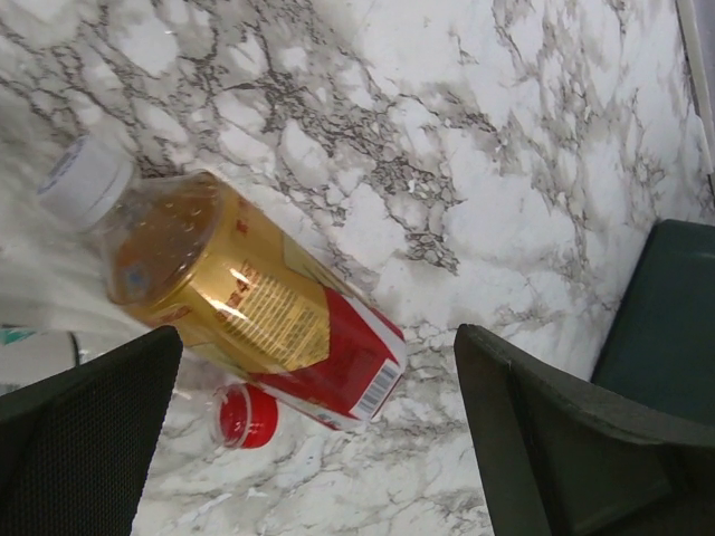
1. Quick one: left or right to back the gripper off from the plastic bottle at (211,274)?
right
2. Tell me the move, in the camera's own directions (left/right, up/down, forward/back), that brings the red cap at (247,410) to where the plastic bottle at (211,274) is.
left by 0.2cm, then up by 6.5cm, then back by 5.9cm
